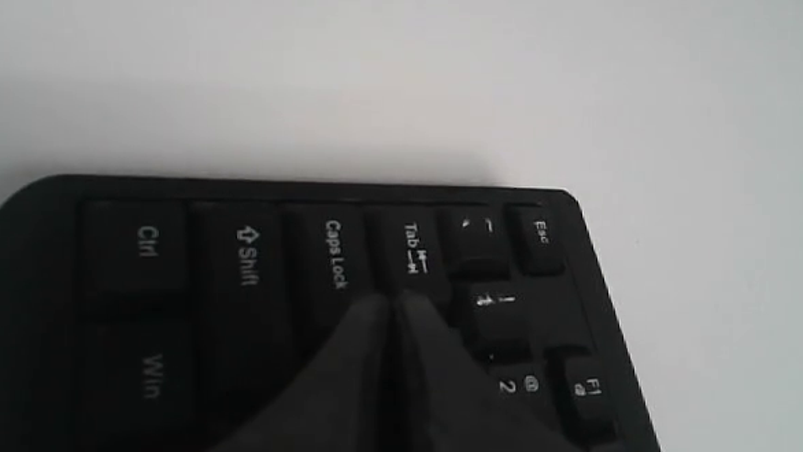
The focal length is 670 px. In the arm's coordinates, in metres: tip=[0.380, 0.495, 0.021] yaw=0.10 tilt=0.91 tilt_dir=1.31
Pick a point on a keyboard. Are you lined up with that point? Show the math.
Keyboard: pixel (145, 310)
Spot straight below the gripper: (318, 406)
Error right in the image ~ -0.041 m
Error up in the image ~ 0.011 m
Image right, in the arm's axes = (cos(yaw), sin(yaw)) = (cos(0.10), sin(0.10)) = (0.995, 0.100)
Image up, in the arm's axes = (-sin(yaw), cos(yaw)) = (-0.100, 0.995)
Move = error right * image right + error up * image up = -0.041 * (0.995, 0.100) + 0.011 * (-0.100, 0.995) = (-0.042, 0.007) m
Target = tip + move = (0.380, 0.495) + (-0.042, 0.007) = (0.338, 0.502) m
Length of the move = sqrt((-0.042)**2 + 0.007**2) = 0.043 m
Lined up (within 0.02 m)? 0.043 >= 0.02, so no
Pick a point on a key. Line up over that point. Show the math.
Key: pixel (474, 245)
Spot straight below the gripper: (318, 406)
Error right in the image ~ 0.029 m
Error up in the image ~ 0.036 m
Image right, in the arm's axes = (cos(yaw), sin(yaw)) = (cos(0.10), sin(0.10)) = (0.995, 0.100)
Image up, in the arm's axes = (-sin(yaw), cos(yaw)) = (-0.100, 0.995)
Move = error right * image right + error up * image up = 0.029 * (0.995, 0.100) + 0.036 * (-0.100, 0.995) = (0.025, 0.039) m
Target = tip + move = (0.380, 0.495) + (0.025, 0.039) = (0.405, 0.534) m
Length of the move = sqrt(0.025**2 + 0.039**2) = 0.046 m
Lined up to begin with (within 0.02 m)? 0.046 >= 0.02, so no
